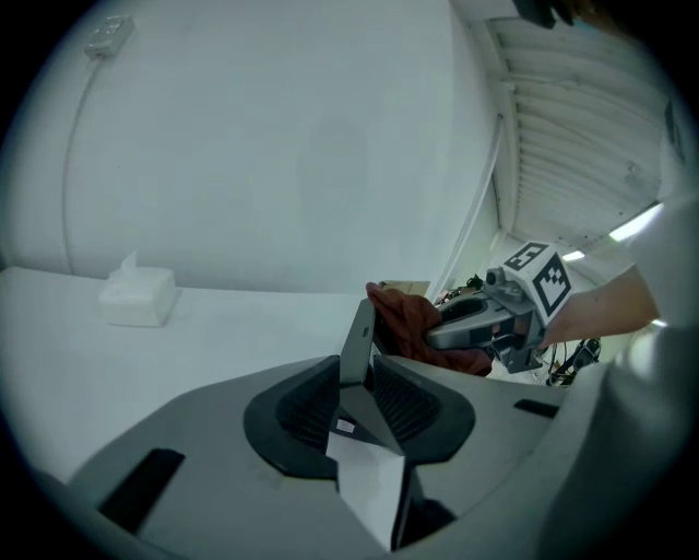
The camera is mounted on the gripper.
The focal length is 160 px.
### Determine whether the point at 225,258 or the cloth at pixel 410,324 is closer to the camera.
cloth at pixel 410,324

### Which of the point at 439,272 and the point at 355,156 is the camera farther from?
point at 439,272

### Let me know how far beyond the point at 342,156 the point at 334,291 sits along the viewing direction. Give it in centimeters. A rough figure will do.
23

